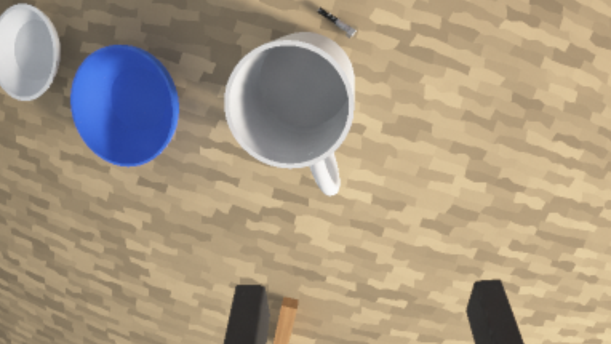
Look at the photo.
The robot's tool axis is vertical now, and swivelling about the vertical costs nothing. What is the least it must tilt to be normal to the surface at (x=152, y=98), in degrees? 0
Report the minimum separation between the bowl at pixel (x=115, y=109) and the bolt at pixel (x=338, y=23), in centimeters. 12
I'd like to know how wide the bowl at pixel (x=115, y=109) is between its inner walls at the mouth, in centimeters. 9
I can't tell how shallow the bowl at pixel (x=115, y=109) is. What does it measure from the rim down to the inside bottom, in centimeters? 3
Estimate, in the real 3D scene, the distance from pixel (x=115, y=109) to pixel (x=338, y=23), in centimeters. 20
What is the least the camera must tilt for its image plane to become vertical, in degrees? 68
